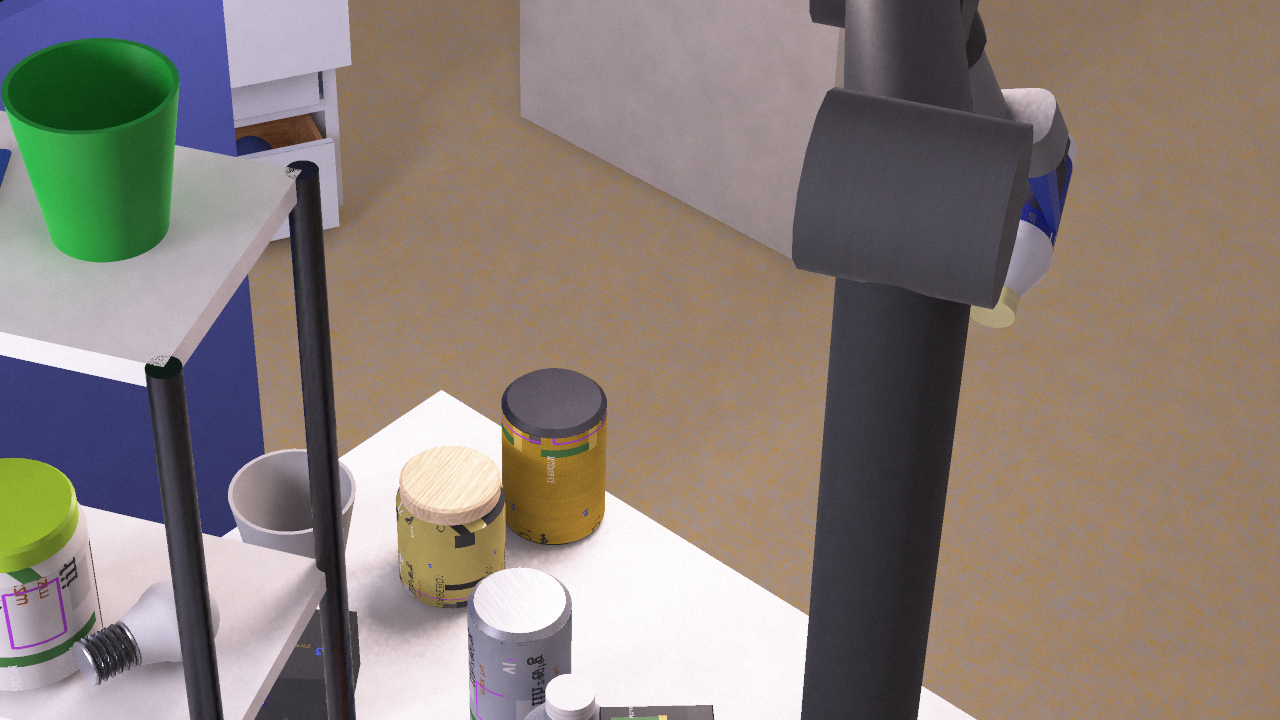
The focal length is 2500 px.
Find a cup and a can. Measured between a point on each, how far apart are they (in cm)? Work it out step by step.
Cup: at (100, 169), depth: about 110.3 cm
Can: at (554, 455), depth: about 172.7 cm
Gap across the image: about 23.4 cm
Depth gap = 172.7 - 110.3 = 62.4 cm
Distance = sqrt(gap across the image^2 + depth gap^2) = sqrt(23.4^2 + 62.4^2) = 66.6 cm
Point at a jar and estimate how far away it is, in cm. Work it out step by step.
Position in the image: (449, 524)
Opposite edges: (448, 445), (453, 607)
Size in the image = sqrt((453 - 448)^2 + (607 - 445)^2) = 162 px
Physical size: about 11.2 cm
Distance from the camera = focal length * physical size / size in the image = 2500 * 11.2 / 162 = 172.8 cm
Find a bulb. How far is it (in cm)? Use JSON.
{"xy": [137, 636], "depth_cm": 128.1}
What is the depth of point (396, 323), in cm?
313.2
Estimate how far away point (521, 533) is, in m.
1.785
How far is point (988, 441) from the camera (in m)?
2.988
